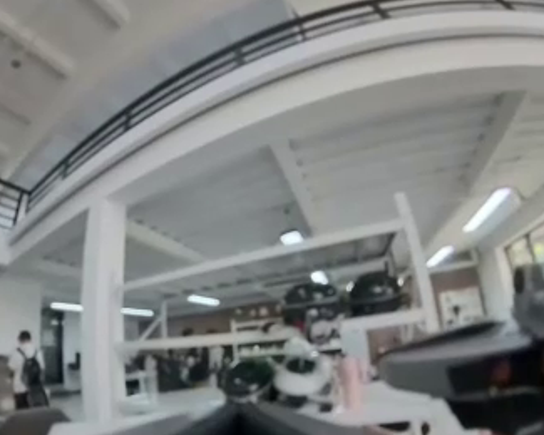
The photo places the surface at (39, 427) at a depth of 1.9 feet.
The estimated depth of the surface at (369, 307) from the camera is 3.6 feet.
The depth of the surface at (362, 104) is 4.9 feet.
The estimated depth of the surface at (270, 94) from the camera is 5.1 feet.
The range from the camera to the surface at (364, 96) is 4.7 feet.
